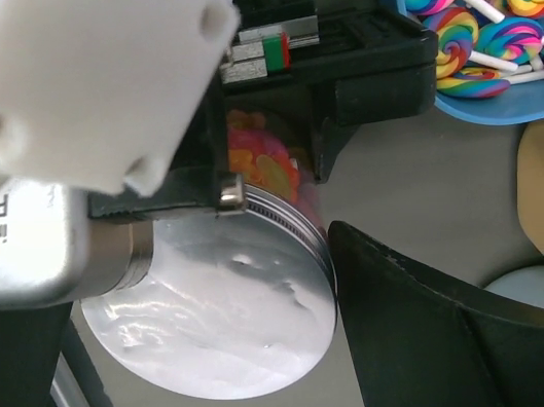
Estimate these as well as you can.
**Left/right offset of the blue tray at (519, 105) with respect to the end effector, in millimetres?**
Right 118 millimetres

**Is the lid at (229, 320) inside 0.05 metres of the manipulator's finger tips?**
Yes

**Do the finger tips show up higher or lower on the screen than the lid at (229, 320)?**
Higher

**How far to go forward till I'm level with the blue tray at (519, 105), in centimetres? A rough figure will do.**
3 centimetres

